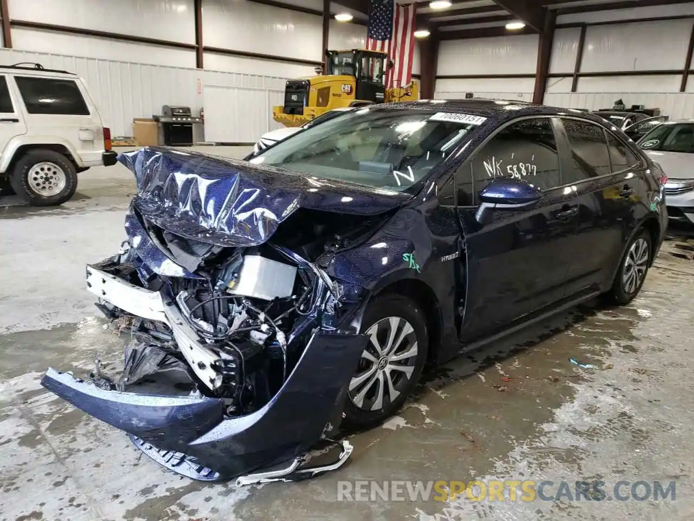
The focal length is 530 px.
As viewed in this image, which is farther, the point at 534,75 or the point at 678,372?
the point at 534,75

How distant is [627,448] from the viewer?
251cm

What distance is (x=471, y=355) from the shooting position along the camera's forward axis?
11.2ft

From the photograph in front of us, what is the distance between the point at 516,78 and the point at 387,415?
22124 millimetres

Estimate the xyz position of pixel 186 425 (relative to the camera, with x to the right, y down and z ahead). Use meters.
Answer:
(-0.58, 0.60, 1.91)

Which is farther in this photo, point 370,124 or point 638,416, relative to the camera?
point 370,124

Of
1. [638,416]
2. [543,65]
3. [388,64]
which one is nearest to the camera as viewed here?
[638,416]

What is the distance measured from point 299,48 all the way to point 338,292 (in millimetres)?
18730

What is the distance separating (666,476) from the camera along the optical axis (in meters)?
2.33

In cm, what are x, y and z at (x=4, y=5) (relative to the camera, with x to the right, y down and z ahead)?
(-832, -619, 1280)

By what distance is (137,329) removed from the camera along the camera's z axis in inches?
99.8

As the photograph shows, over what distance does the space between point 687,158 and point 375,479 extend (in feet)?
24.3

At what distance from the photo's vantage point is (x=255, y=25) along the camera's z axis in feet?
57.9

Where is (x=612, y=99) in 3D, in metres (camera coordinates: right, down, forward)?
(9.37, -5.66, 18.58)

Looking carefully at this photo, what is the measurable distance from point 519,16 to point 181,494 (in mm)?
19945

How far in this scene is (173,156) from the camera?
2.59 meters

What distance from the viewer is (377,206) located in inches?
89.8

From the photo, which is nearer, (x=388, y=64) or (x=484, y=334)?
(x=484, y=334)

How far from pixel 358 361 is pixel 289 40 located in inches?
732

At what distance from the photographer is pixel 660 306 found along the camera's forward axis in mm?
4434

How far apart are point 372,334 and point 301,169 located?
1231mm

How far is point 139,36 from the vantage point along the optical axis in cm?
1526

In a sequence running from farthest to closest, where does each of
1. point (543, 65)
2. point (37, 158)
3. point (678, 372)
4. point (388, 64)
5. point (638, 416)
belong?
1. point (543, 65)
2. point (388, 64)
3. point (37, 158)
4. point (678, 372)
5. point (638, 416)
